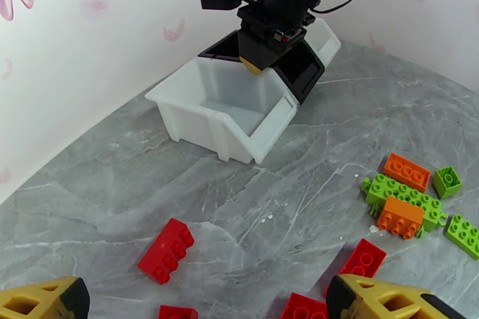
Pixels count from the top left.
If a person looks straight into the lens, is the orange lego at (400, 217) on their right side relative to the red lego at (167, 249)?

no

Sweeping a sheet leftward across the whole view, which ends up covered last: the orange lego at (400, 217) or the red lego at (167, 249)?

the red lego

